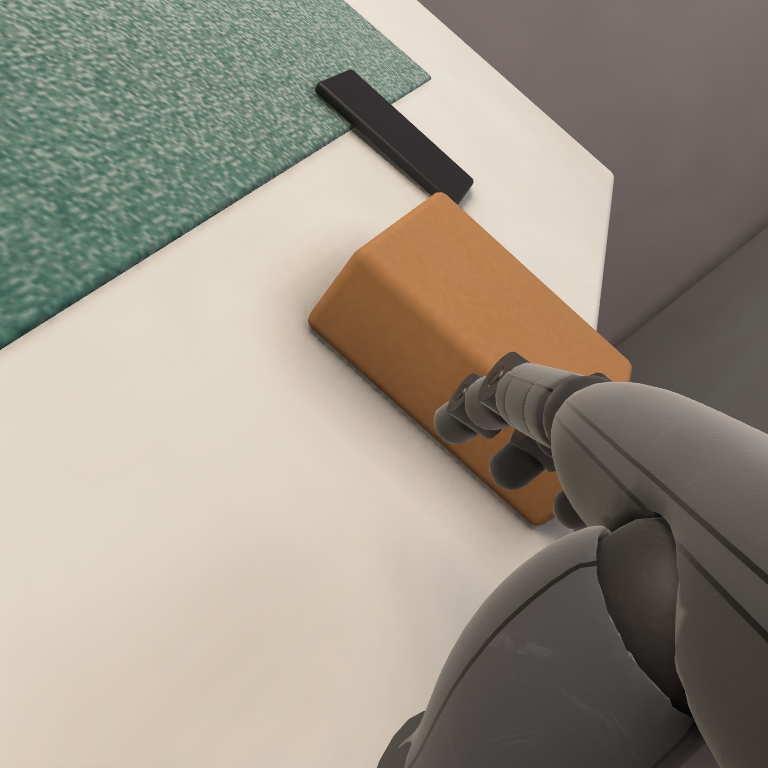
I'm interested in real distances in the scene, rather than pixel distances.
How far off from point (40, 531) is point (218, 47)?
37.3 centimetres

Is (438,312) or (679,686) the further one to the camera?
(438,312)

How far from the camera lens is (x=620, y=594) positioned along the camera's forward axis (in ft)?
0.259

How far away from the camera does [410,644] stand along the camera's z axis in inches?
9.60

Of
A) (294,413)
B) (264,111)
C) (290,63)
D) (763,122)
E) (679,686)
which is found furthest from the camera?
(763,122)

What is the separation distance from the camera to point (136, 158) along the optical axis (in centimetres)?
32.0

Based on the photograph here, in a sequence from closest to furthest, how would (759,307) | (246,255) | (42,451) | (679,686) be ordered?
(679,686) → (42,451) → (246,255) → (759,307)

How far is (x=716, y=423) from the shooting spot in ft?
0.308

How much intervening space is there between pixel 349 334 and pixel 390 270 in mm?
39

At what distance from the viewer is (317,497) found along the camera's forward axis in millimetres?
261

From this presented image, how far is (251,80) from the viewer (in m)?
0.440

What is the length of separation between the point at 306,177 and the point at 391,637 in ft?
0.947

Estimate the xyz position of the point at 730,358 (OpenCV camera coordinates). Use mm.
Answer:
(796, -59, 1464)

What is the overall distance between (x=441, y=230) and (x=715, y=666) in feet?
0.988

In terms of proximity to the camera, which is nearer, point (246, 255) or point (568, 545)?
point (568, 545)

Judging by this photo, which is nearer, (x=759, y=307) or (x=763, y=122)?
(x=759, y=307)

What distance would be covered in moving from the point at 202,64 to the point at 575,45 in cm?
157.7

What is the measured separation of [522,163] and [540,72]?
1265mm

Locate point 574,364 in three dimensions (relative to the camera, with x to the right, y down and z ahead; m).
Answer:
(0.101, -0.010, 0.338)

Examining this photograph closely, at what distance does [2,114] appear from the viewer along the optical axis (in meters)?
0.286

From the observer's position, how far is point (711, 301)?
5.681 ft

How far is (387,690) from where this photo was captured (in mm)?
227

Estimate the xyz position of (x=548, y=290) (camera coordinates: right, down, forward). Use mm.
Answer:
(97, -55, 377)
